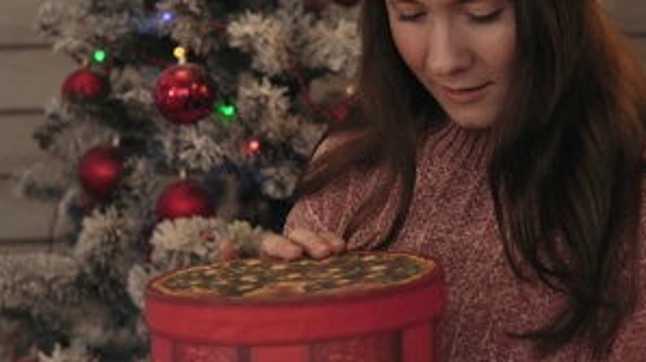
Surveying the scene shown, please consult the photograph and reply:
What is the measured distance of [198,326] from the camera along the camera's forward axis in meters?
1.06

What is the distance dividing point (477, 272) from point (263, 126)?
103cm

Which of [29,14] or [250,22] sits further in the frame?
[29,14]

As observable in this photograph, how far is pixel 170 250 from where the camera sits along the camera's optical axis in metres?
2.29

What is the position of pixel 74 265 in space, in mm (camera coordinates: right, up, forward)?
(-434, -147, 2580)

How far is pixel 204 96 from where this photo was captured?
235cm

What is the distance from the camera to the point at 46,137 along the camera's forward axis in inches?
107

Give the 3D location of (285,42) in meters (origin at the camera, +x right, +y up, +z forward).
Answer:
(-0.06, 0.22, 2.36)

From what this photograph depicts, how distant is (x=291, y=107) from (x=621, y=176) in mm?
1221

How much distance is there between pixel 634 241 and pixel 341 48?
43.9 inches

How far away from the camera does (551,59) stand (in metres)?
1.31

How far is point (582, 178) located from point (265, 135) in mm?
1130

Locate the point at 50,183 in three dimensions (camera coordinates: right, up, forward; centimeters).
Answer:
(-51, 0, 278)

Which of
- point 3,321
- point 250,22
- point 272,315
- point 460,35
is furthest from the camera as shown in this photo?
point 3,321

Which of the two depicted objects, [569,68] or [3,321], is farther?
[3,321]

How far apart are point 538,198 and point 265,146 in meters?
1.13

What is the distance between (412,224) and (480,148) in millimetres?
101

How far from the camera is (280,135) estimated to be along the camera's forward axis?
239cm

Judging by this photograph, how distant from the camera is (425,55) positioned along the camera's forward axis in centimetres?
131

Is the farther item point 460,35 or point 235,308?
point 460,35

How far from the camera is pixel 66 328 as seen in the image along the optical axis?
270 centimetres

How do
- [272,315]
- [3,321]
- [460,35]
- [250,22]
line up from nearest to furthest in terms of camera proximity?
[272,315]
[460,35]
[250,22]
[3,321]

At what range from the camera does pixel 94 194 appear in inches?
99.3
